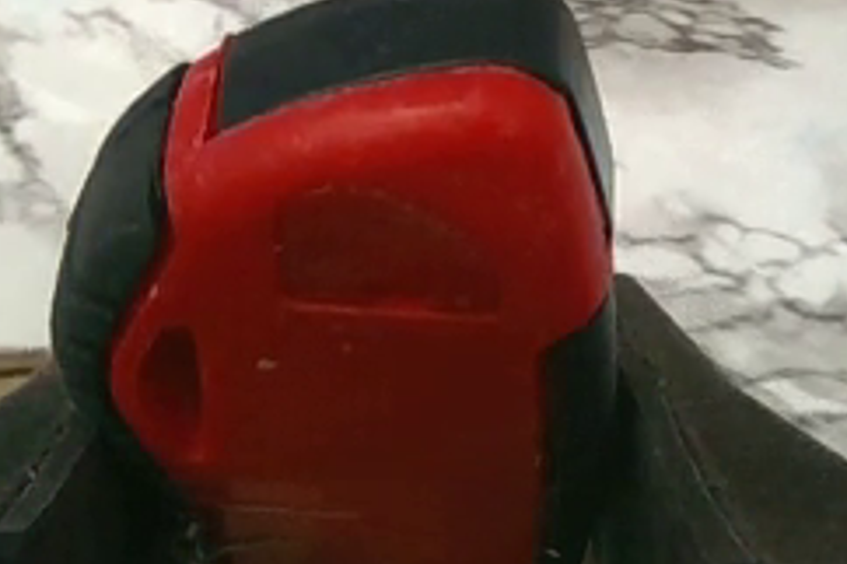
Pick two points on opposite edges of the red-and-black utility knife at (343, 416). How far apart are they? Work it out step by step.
Actual size ~ 3.6 cm
Edges: (107, 420), (611, 412)
Size in the image = sqrt((611 - 107)**2 + (420 - 412)**2) = 504 px
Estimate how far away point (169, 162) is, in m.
0.09
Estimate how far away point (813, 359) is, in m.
0.34
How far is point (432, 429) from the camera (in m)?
0.10
